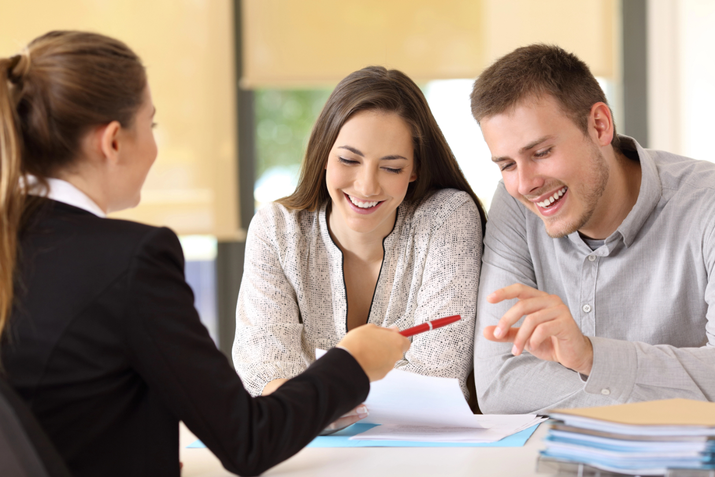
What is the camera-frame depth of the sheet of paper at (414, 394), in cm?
274.7
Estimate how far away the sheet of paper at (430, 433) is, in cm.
275.2
